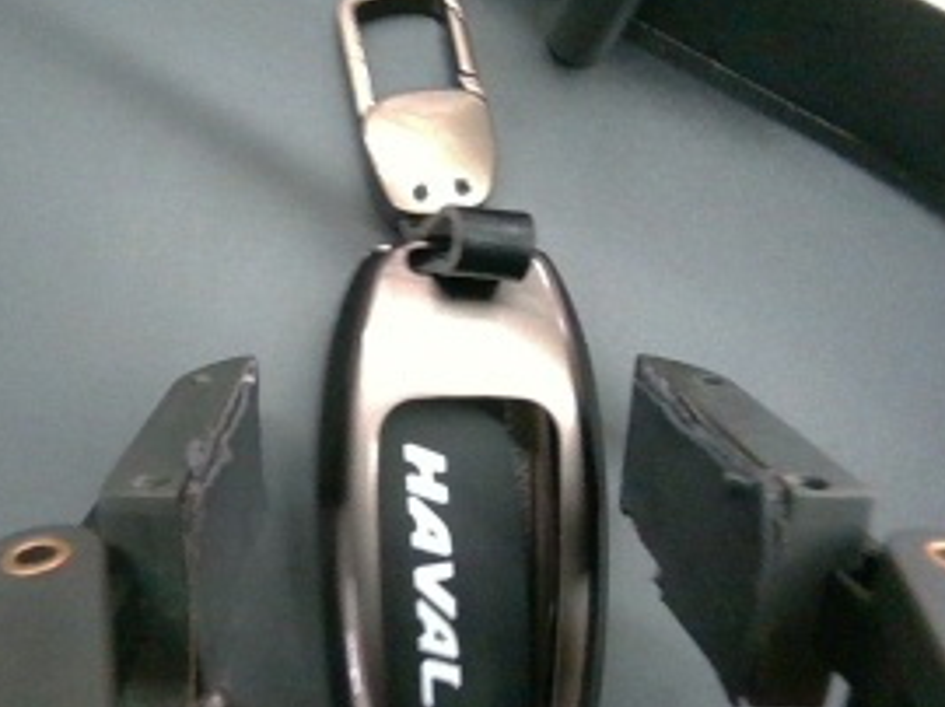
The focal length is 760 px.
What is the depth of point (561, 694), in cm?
8.8
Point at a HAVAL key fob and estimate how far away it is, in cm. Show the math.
Pixel: (460, 491)
Opposite edges: (327, 516), (600, 516)
Apparent size = 600 - 327 = 273 px
True size: about 3.3 cm
Depth = focal length * true size / apparent size = 760 * 3.3 / 273 = 9.2 cm
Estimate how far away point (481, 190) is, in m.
0.126
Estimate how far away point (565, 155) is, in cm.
13.1
